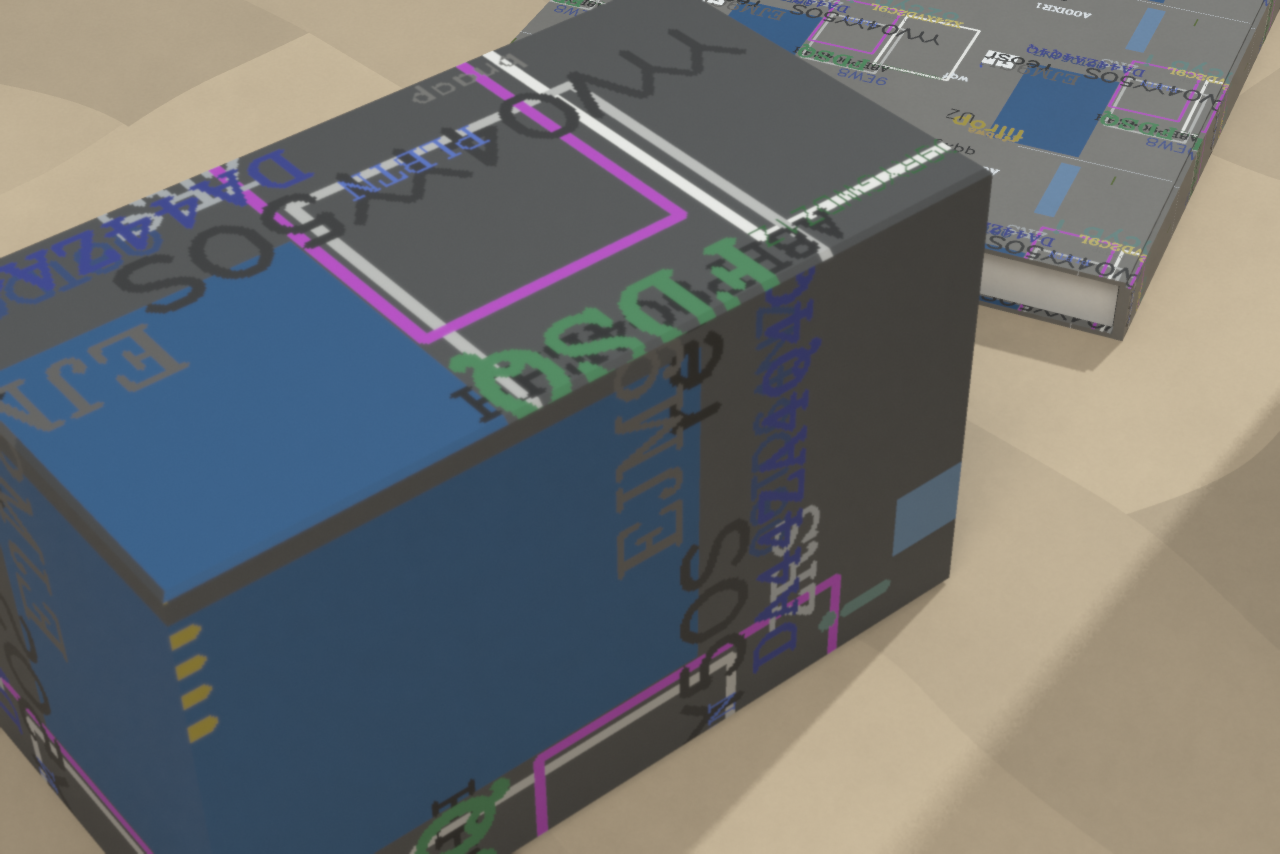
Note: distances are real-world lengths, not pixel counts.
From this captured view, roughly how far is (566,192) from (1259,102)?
0.209m

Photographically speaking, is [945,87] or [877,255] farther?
[945,87]

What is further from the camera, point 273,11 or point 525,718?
point 273,11

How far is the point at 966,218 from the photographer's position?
31.5 centimetres

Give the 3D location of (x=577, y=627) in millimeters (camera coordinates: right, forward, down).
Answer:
(-8, 304, 26)

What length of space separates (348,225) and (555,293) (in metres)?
0.031

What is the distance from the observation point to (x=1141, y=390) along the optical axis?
39.8 centimetres

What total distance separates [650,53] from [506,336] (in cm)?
6.8

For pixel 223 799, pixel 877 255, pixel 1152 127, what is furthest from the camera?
pixel 1152 127

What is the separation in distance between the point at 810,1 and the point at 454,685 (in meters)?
0.224

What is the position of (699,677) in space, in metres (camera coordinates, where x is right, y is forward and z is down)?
(0.008, 0.330, 0.035)

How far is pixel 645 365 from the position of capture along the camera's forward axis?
0.286m

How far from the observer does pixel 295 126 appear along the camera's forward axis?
18.22 inches

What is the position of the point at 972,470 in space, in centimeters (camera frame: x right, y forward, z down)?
(5.4, 38.2, 0.7)

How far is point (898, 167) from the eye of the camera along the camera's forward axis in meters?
0.313

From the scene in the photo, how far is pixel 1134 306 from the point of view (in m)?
0.411

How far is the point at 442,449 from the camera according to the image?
27.0 centimetres

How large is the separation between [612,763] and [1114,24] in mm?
213

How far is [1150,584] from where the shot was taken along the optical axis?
1.187 feet

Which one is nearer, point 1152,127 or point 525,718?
point 525,718

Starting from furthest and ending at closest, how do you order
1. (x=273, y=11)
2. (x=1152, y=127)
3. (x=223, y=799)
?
(x=273, y=11), (x=1152, y=127), (x=223, y=799)

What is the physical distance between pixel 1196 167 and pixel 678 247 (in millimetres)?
172

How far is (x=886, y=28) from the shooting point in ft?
1.528
